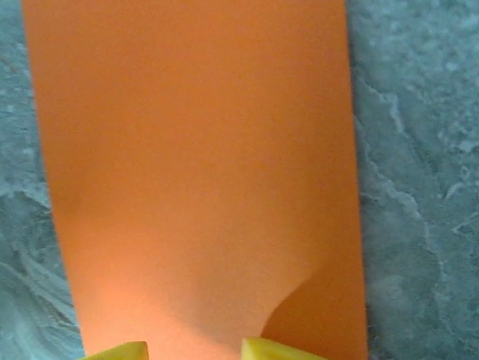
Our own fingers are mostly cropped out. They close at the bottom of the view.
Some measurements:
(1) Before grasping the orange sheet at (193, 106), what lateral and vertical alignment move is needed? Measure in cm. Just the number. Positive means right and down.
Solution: (0, -6)
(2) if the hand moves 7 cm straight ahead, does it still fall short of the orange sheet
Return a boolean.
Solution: False
